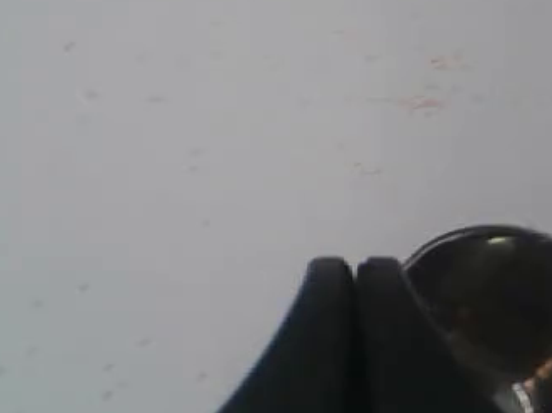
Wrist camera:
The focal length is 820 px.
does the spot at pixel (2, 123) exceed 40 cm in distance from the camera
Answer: No.
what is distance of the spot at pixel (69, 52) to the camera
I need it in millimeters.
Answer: It's 329 mm away.
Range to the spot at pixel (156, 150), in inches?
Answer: That's 12.2 in.
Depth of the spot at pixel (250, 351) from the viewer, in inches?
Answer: Around 10.8 in.
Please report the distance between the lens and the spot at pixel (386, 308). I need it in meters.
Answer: The camera is 0.100 m from the spot at pixel (386, 308).
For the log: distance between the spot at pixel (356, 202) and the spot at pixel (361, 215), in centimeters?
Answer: 0.6 cm
